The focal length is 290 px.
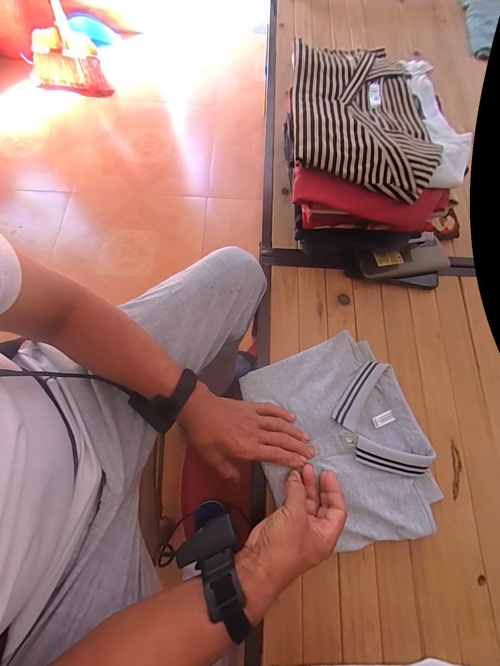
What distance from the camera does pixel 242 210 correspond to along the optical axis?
40.10 inches

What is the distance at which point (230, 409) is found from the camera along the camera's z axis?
409 millimetres

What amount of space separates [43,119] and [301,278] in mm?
1453

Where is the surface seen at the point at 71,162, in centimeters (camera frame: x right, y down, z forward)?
(-70.4, -67.3, 113.3)

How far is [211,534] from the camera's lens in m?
0.329

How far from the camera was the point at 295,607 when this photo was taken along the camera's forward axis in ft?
1.211

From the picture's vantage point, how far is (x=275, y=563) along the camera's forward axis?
0.984 feet

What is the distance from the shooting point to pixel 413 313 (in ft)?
1.672

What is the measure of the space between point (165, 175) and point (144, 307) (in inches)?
37.28

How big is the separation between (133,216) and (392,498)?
3.543 ft

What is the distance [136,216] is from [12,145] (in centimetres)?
69.7

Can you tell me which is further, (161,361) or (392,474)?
(392,474)

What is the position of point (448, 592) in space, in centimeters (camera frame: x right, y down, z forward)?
(25.9, 34.0, 37.6)

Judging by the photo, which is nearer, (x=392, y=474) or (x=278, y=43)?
(x=392, y=474)

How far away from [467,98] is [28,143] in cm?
151.4

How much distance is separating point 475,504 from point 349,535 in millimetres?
196

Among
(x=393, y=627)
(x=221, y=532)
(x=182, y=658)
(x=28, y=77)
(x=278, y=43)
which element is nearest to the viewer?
(x=182, y=658)

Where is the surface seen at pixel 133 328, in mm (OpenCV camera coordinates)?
(-147, -6, 361)

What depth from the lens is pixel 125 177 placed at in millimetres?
1140

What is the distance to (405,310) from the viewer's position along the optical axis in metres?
0.512

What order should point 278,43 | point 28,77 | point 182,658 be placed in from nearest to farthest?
point 182,658
point 278,43
point 28,77

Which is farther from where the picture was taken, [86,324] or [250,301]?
[250,301]

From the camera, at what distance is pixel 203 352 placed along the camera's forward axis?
459mm
